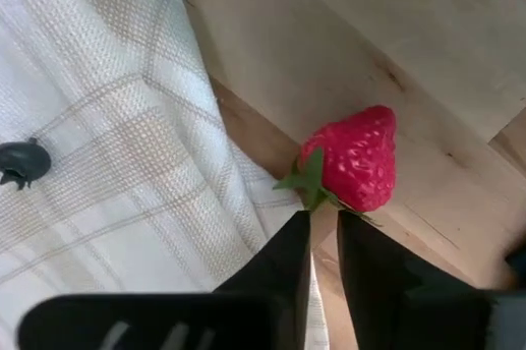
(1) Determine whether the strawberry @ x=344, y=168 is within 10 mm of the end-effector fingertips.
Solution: No
